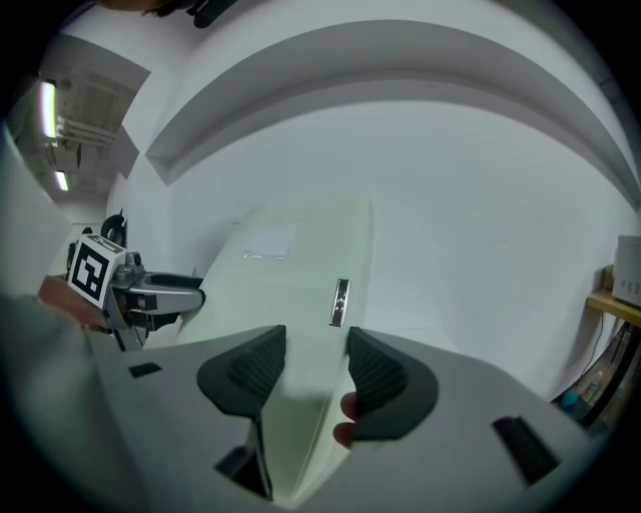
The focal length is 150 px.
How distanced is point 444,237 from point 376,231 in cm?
15.0

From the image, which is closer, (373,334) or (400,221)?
(373,334)

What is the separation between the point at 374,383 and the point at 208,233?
1.906 feet

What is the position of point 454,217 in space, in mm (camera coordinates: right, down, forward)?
(285, -77, 259)

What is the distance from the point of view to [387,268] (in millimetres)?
306

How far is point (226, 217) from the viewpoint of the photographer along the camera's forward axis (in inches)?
16.48

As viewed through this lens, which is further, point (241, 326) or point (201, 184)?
point (201, 184)

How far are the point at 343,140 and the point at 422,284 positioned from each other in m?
0.38

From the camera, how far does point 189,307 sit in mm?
140

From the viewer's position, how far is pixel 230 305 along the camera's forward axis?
0.14m

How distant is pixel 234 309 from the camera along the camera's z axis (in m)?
0.14

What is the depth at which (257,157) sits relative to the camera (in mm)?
379

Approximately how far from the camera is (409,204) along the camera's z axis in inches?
11.24

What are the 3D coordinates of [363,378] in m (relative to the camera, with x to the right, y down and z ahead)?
(0.027, 0.080, 0.079)

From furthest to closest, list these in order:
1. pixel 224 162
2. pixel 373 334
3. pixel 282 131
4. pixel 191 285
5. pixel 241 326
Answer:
pixel 224 162 → pixel 282 131 → pixel 191 285 → pixel 241 326 → pixel 373 334

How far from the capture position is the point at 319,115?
32.2 centimetres

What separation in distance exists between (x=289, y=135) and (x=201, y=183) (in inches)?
15.22

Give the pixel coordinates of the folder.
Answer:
(299,272)
